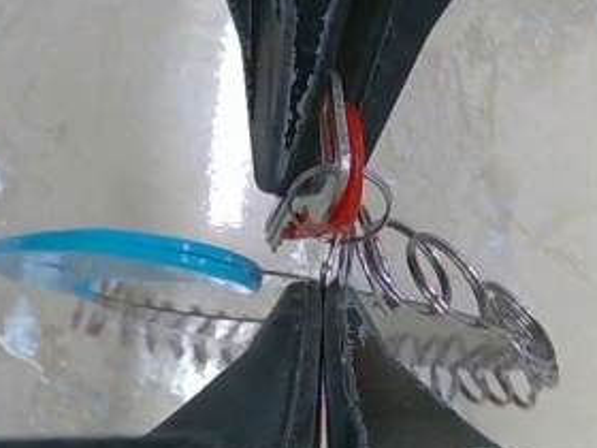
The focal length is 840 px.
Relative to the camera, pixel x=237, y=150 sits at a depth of 37.7 cm.
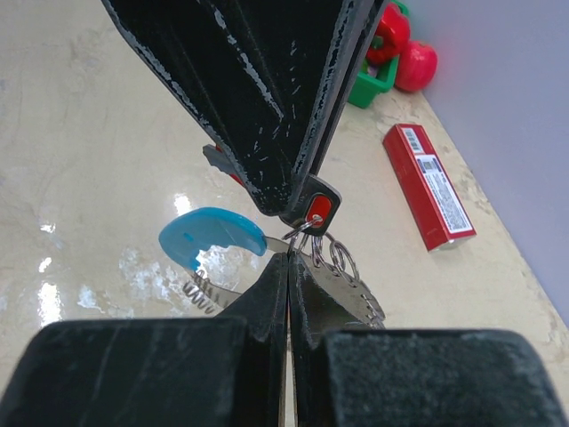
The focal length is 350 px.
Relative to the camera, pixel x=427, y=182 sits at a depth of 46.9 cm.
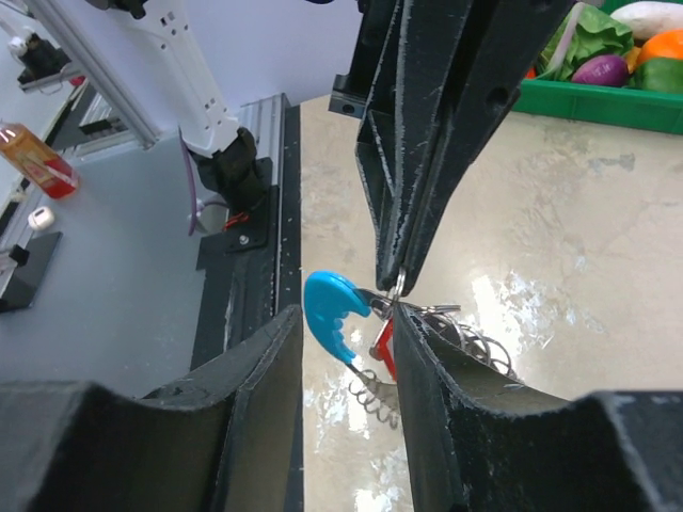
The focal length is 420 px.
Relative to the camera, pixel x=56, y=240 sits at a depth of 78.0 cm.
